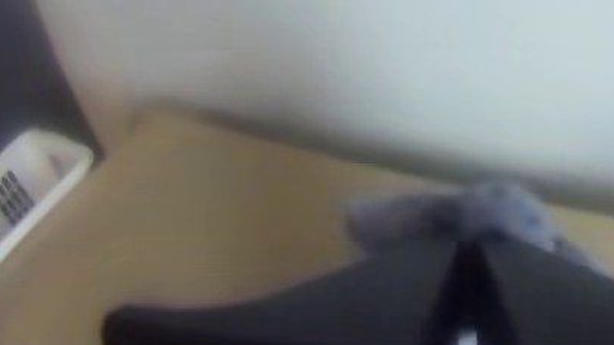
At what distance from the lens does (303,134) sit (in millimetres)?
885

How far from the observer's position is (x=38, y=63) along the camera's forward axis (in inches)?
61.49

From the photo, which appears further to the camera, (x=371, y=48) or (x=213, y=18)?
(x=213, y=18)

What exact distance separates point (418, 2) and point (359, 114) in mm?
228

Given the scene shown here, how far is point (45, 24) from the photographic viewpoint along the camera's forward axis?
1.515 metres

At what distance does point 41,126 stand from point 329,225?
143.1 cm

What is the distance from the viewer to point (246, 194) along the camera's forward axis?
66.8cm

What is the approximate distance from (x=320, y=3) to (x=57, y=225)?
1.707 ft

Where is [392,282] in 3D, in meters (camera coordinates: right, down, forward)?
(0.011, 0.015, 0.067)

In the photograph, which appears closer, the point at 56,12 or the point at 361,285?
the point at 361,285

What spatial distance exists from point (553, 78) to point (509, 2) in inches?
4.13

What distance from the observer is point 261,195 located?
2.147ft

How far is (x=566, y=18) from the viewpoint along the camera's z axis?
0.473 metres

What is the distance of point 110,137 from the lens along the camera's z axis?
1.630 metres

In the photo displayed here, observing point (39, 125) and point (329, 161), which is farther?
point (39, 125)

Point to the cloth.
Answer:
[502, 209]

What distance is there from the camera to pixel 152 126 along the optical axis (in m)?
0.882

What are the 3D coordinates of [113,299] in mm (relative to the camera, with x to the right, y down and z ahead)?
(-245, 155, 589)
